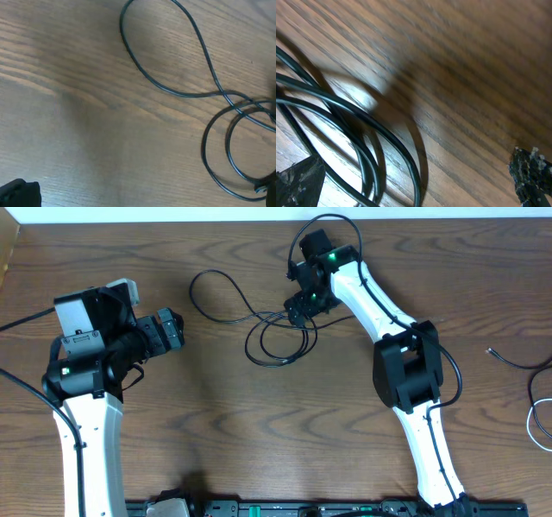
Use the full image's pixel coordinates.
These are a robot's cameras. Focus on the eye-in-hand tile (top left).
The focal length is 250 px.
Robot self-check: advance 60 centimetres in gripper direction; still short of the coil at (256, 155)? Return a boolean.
false
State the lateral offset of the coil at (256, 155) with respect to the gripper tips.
15.3 centimetres to the right
